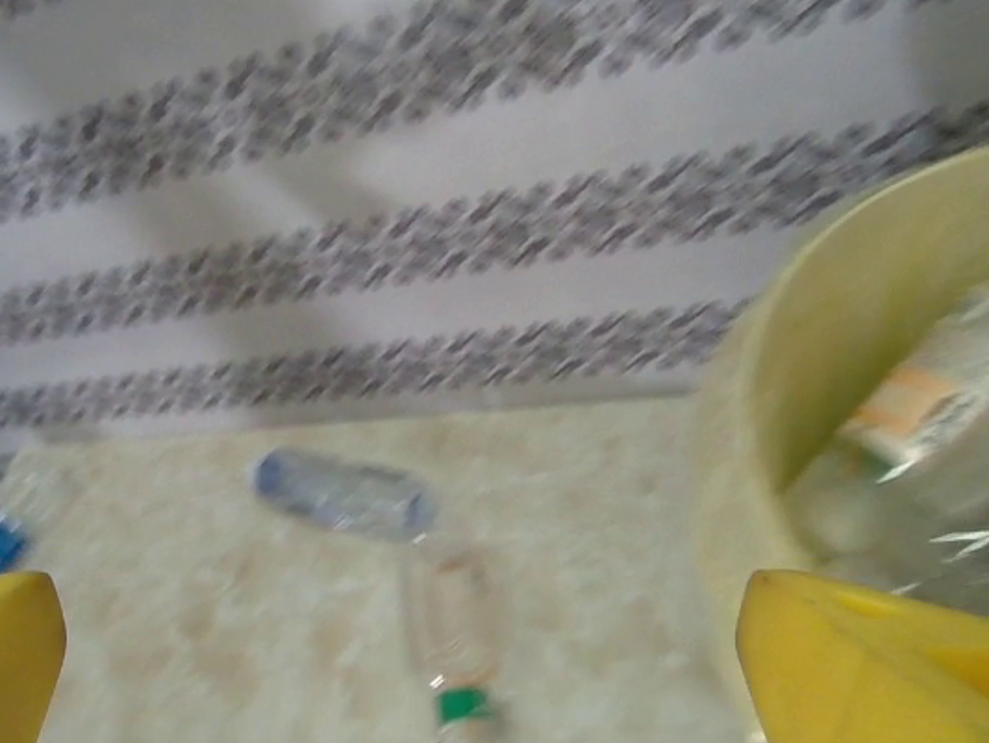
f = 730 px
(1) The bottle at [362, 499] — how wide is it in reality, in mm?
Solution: Maybe 61 millimeters.
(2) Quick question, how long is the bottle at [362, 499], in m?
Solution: 0.168 meters end to end.
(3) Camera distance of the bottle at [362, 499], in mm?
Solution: About 608 millimeters.
